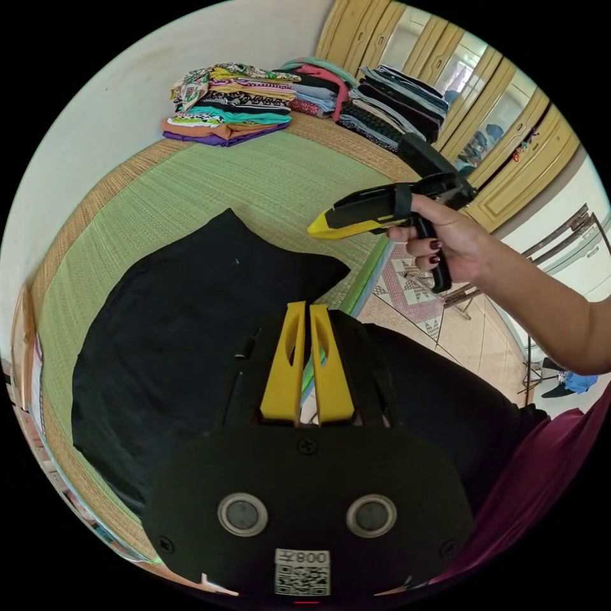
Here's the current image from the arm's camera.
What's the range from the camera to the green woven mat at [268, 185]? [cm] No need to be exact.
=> Roughly 45 centimeters.
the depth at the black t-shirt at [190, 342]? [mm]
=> Roughly 263 millimeters.
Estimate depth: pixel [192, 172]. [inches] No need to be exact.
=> Roughly 17 inches.
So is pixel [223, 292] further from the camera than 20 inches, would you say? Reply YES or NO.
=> NO.
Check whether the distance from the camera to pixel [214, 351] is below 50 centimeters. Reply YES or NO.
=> YES.
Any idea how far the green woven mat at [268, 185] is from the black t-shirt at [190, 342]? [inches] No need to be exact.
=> Roughly 19 inches.
